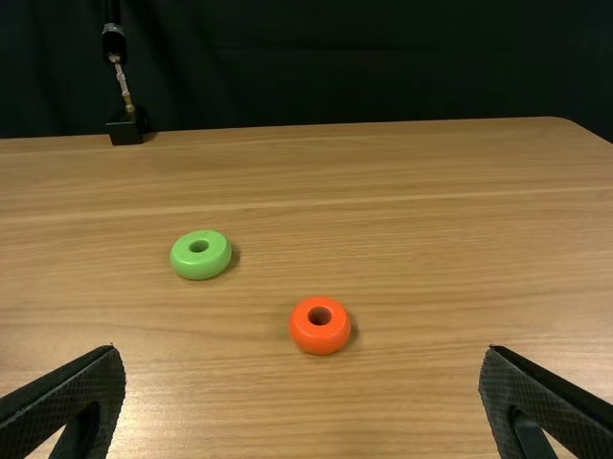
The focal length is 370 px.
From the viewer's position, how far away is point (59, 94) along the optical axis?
666 millimetres

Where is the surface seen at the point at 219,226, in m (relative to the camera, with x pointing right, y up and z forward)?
(-0.083, 0.005, 0.386)

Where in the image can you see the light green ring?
(201, 255)

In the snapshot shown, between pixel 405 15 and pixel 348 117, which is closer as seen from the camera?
pixel 405 15

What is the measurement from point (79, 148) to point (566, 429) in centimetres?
63.7

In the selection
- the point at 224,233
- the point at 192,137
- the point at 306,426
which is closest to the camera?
the point at 306,426

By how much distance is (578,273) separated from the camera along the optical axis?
31.8 cm

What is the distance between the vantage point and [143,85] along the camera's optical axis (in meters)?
0.676

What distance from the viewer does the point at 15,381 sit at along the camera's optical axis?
9.81 inches

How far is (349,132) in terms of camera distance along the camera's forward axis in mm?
572

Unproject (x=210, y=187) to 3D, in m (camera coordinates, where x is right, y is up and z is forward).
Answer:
(-0.109, 0.052, 0.449)

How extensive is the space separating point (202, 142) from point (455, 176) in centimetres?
35.9

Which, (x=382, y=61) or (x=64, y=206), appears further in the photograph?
(x=382, y=61)

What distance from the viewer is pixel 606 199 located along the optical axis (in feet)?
1.342

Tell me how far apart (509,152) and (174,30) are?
1.847ft

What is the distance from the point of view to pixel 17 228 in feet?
1.285

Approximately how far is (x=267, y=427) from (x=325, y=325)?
0.073 m

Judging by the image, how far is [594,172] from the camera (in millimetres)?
457

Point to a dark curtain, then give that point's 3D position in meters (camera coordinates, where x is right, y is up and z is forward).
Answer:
(336, 62), at (0.063, 0.294, 0.644)
